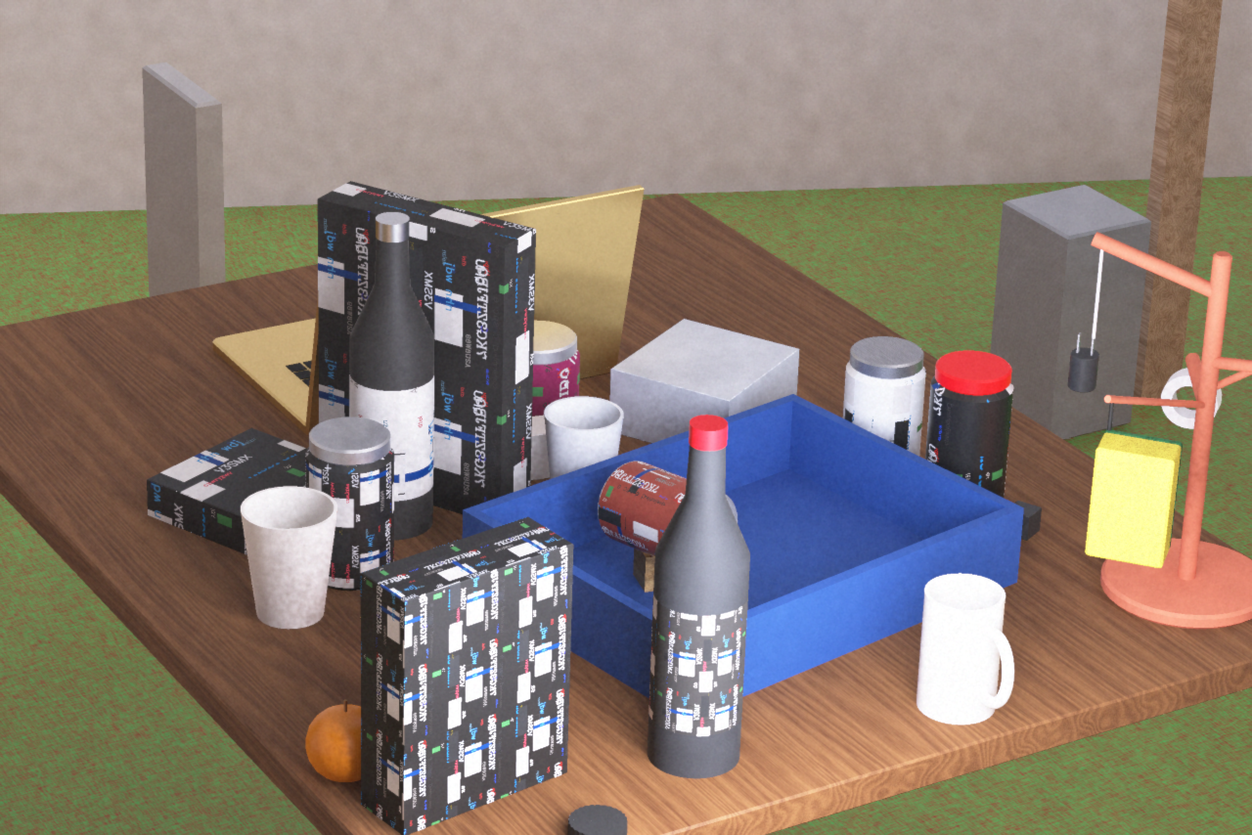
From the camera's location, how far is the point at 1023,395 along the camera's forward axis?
5.07 metres

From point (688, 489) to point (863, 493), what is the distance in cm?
54.2

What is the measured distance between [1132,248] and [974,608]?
351 mm

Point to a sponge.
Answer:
[1134, 498]

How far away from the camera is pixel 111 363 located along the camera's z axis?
3.52m

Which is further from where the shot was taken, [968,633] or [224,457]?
[224,457]

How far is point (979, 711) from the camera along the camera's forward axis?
2928mm

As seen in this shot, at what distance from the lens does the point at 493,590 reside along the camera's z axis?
2.71 meters

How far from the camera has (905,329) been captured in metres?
5.39

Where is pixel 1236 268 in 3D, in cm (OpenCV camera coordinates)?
(98.4, -24.0, 565.0)

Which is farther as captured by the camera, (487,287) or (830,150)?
(830,150)

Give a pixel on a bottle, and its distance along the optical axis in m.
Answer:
[699,620], 2.774 m

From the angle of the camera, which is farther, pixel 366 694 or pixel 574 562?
pixel 574 562

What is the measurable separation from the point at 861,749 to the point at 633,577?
34.0 centimetres

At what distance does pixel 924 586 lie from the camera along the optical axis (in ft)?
10.08

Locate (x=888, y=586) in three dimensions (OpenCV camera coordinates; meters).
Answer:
(0.227, 0.146, 3.037)

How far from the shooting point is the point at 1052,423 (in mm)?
5024

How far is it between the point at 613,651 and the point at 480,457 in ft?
1.02

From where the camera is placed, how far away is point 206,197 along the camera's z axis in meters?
4.39
